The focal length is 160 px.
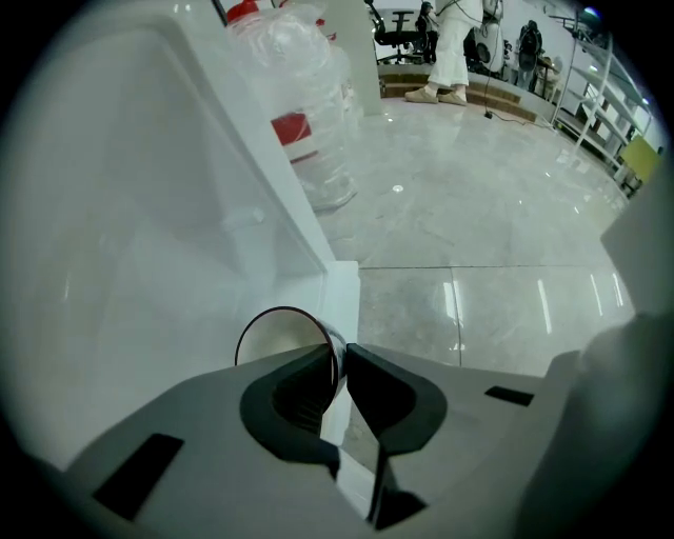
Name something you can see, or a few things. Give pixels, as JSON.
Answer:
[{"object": "cup", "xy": [277, 340]}, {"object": "white water dispenser", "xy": [146, 221]}]

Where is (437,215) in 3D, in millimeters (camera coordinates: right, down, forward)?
(253, -135, 349)

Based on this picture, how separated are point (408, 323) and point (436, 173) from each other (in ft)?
1.562

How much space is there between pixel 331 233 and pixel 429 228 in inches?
9.37

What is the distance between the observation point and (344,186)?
401 millimetres

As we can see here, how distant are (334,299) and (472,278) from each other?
283 millimetres

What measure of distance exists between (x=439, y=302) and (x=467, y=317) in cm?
6.1

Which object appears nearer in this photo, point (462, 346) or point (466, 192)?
point (462, 346)

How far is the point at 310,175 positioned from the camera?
1.154 feet

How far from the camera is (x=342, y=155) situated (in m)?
0.347

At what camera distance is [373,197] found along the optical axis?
16.50 inches

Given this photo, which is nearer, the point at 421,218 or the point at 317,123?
the point at 317,123

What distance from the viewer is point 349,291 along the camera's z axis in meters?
0.264

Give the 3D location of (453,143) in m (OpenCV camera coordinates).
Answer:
(0.503, -0.541, 0.486)

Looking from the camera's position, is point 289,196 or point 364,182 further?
point 364,182

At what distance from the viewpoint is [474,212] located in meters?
0.329

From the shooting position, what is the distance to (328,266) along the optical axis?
0.262 meters

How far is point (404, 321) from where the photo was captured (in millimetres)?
270
